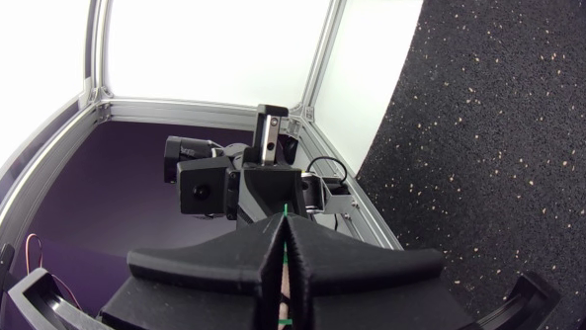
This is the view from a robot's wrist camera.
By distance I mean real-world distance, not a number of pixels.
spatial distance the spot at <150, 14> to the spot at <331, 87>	0.620 meters
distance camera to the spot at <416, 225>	0.340 meters
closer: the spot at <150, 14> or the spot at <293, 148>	The spot at <150, 14>
